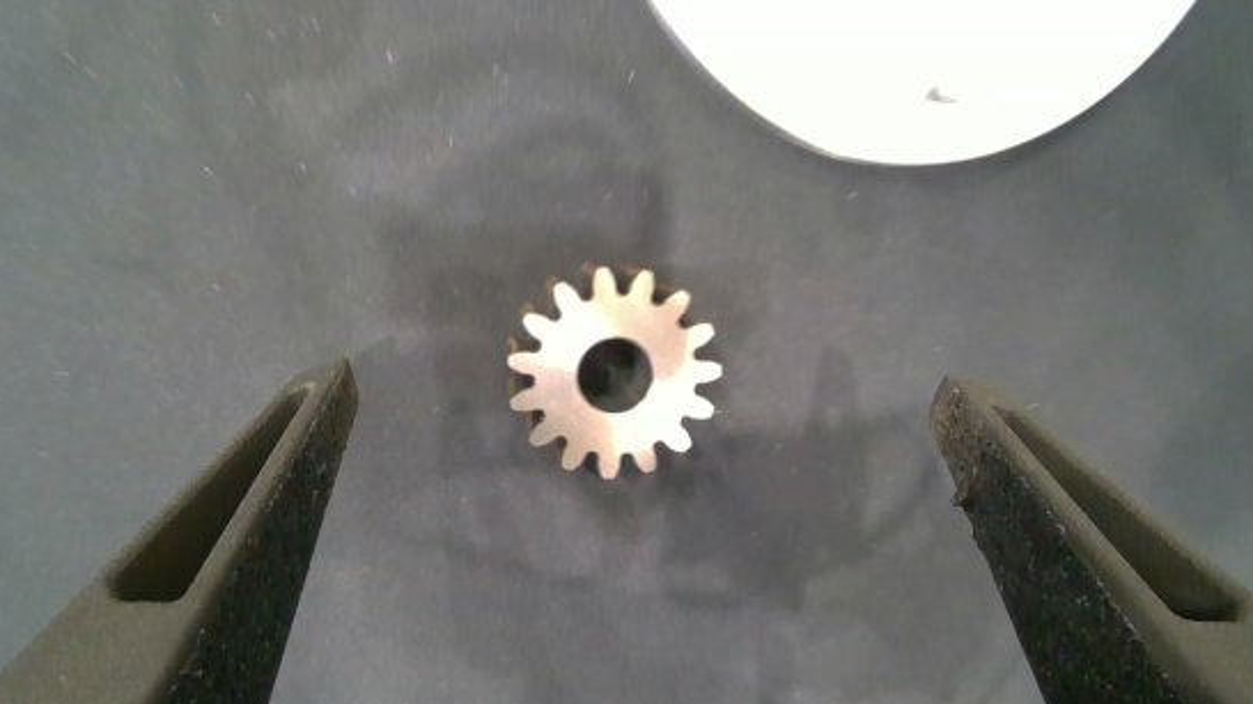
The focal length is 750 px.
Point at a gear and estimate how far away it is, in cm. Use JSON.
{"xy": [616, 374], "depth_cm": 15.9}
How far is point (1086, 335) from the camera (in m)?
0.183
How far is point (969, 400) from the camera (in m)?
0.114
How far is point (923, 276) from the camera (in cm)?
17.4
